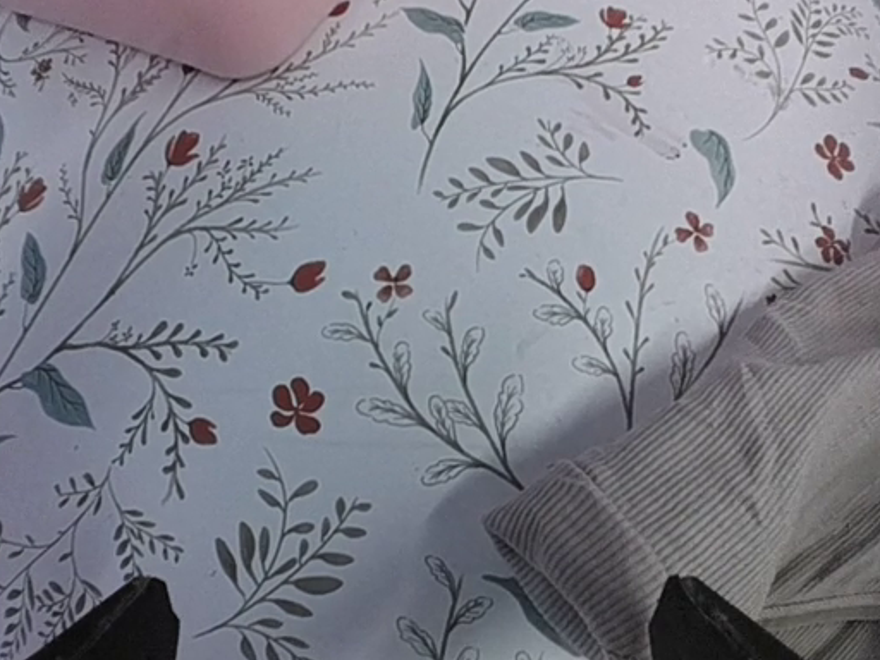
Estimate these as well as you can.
(1) Suppose the arm on whichever side of the frame is closer handles the ribbed grey cloth @ <801, 483>. Is that the right-side arm?
Solution: Yes
(2) Poking the ribbed grey cloth @ <801, 483> so it moves away from the image's vertical centre line: right or left side?
Solution: Left
